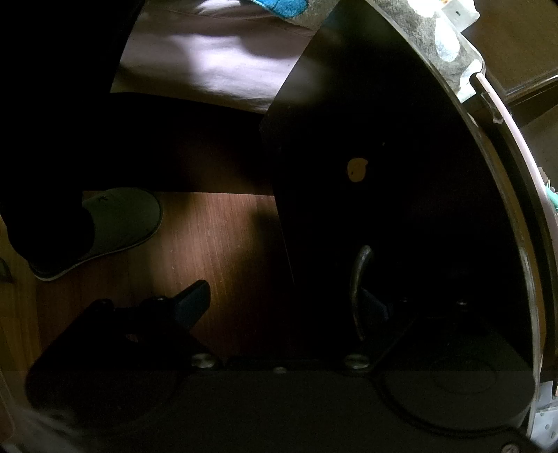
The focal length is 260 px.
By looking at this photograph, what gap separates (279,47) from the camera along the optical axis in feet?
0.823

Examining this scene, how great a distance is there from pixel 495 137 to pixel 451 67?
152 millimetres

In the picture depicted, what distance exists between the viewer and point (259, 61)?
10.41 inches

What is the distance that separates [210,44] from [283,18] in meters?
0.085

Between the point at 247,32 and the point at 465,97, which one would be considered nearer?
the point at 247,32

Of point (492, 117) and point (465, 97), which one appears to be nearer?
point (492, 117)

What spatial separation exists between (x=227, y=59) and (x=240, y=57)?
15mm

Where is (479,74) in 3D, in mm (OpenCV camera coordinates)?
(285, -222, 241)

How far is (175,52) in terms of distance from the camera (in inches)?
8.76

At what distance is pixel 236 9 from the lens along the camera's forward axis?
0.615ft

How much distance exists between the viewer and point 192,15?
7.25 inches

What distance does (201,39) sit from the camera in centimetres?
21.8

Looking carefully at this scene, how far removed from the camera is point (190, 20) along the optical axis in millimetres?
189

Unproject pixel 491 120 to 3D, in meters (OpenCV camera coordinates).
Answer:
(0.284, -0.147, 0.243)

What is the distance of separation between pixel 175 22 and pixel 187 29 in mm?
17

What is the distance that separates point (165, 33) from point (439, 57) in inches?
15.10

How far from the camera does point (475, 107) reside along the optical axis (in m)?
0.264

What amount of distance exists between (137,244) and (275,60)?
0.324m

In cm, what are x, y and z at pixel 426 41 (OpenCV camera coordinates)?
(20.8, -27.1, 25.7)

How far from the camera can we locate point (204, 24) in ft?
0.655
